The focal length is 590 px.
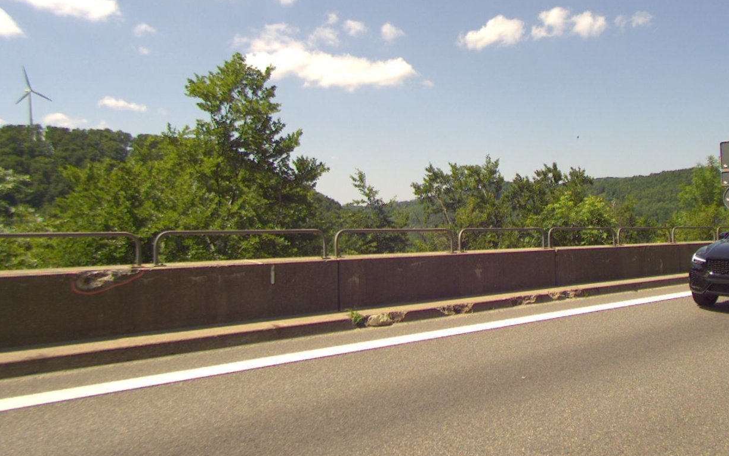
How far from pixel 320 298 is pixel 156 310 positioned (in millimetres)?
2163

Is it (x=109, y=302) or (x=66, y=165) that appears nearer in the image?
(x=109, y=302)

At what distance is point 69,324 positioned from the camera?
654 centimetres

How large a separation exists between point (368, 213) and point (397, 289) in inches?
345

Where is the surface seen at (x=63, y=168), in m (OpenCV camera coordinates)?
(-6.94, -1.34, 14.47)

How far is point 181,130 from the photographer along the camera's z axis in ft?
46.0

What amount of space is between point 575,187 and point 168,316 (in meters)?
17.3

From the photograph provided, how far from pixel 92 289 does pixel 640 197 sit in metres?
26.2

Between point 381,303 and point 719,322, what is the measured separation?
16.0 feet

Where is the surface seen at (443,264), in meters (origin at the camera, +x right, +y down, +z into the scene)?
(1.30, 0.57, 9.59)

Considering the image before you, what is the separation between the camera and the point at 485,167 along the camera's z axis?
22.1 metres

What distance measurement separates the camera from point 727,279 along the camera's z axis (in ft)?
29.5

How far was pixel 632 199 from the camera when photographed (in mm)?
27481

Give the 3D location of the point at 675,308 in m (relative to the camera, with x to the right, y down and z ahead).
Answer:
(5.07, 1.27, 9.27)

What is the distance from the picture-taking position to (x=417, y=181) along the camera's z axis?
2293 cm

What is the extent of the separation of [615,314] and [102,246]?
34.8 ft

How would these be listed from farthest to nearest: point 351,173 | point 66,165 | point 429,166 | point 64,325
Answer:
point 429,166, point 351,173, point 66,165, point 64,325

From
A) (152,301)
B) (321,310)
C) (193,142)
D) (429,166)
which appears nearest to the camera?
(152,301)

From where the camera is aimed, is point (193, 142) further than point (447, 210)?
No

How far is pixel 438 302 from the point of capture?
881cm

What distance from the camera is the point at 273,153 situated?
15.2 meters

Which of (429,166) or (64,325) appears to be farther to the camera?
(429,166)

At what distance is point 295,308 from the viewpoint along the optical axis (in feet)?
26.4
